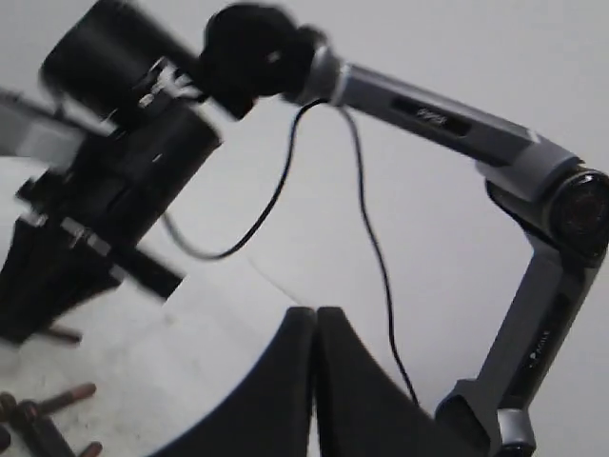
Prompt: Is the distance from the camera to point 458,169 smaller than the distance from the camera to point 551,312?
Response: no

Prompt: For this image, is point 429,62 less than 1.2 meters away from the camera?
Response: yes

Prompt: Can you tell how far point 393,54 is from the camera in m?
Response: 0.708

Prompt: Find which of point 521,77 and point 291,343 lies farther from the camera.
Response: point 521,77

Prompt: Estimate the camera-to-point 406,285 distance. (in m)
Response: 0.751

